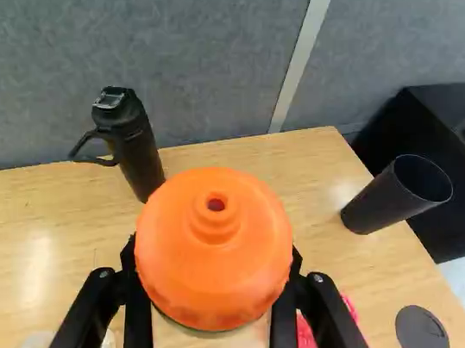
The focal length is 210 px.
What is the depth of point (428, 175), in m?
0.330
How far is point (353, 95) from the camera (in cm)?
57.2
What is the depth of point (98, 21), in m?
0.328
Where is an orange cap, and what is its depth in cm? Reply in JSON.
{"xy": [215, 240], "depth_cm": 7.7}
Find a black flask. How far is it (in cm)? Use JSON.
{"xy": [119, 115], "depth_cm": 26.4}
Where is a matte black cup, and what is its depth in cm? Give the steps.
Location: (416, 180)
Opposite edges: (383, 171), (404, 219)
Size in the image = √((404 − 383)² + (219 − 171)²) = 52 px
True size ≈ 8.8 cm
Depth = focal length × true size / size in the image = 210 × 8.8 / 52 = 35.5 cm
